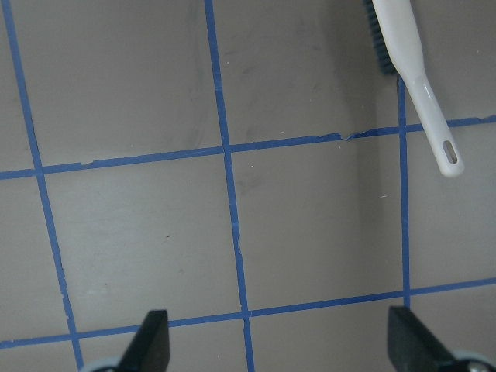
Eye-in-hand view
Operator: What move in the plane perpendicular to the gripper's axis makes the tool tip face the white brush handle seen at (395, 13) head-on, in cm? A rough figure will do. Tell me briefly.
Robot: It needs 15 cm right and 23 cm up.
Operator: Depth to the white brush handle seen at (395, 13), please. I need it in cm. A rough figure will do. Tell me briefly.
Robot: It's 40 cm away.
